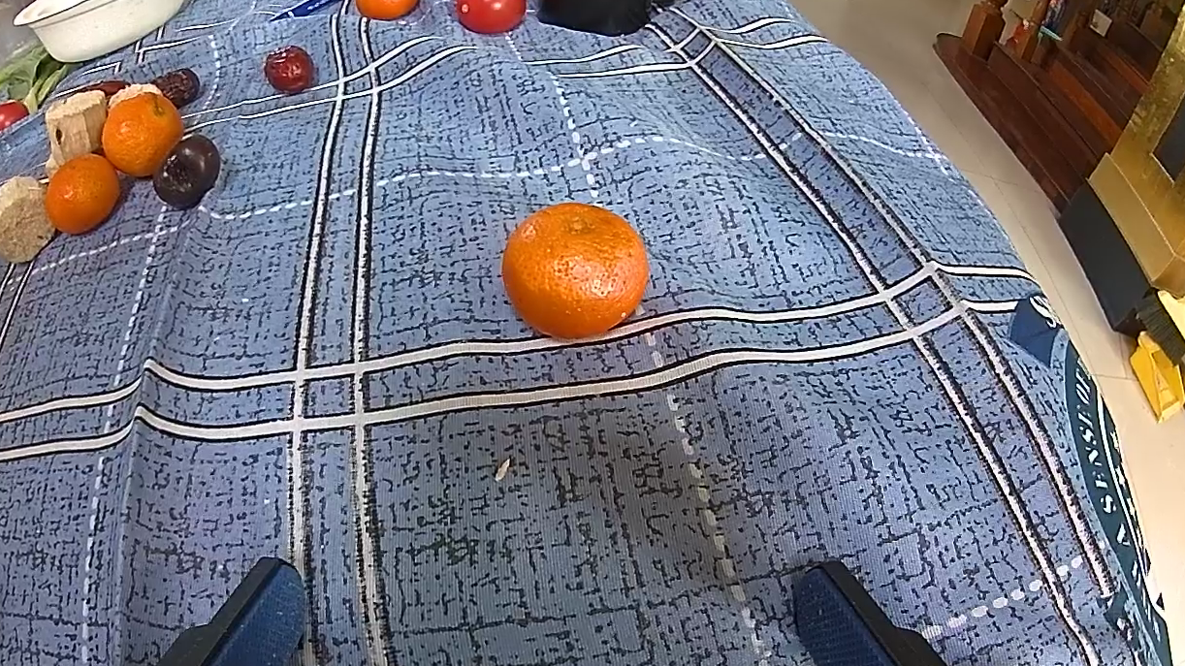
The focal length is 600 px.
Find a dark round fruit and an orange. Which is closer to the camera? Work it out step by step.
Dark round fruit: at (190, 171), depth ≈ 16.8 cm
Orange: at (572, 267), depth ≈ 12.8 cm
Compare the depths: 12.8 < 16.8
Closer to the camera: orange
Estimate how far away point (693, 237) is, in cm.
16.2
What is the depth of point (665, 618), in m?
0.107
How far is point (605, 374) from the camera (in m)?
0.137
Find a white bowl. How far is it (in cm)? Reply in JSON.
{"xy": [125, 0], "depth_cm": 24.5}
